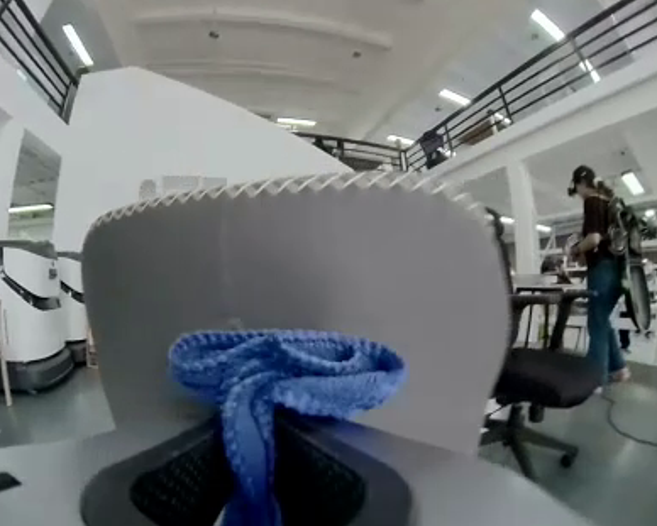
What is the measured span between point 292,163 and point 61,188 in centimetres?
266.9

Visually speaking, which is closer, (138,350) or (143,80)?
(138,350)

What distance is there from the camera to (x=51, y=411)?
75.0cm

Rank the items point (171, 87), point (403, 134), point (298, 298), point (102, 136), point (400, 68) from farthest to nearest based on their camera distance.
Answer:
point (403, 134) → point (400, 68) → point (171, 87) → point (102, 136) → point (298, 298)

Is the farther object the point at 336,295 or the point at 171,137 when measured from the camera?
the point at 171,137

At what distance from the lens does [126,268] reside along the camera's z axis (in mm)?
146

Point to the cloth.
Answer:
(266, 393)

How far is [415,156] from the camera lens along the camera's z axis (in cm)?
517.4

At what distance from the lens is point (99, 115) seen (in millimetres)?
2042

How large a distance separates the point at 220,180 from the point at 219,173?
83mm

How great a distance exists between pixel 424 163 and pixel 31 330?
19.639ft

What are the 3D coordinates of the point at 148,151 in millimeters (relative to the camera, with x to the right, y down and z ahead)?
(-1855, -1265, 2203)

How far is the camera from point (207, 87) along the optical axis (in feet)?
16.848

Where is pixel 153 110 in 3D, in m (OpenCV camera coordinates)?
(-1.900, -1.839, 2.288)

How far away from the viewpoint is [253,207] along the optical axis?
135 millimetres

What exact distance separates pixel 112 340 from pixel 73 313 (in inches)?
90.45

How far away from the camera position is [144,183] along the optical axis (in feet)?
6.974

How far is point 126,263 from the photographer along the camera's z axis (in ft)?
0.476
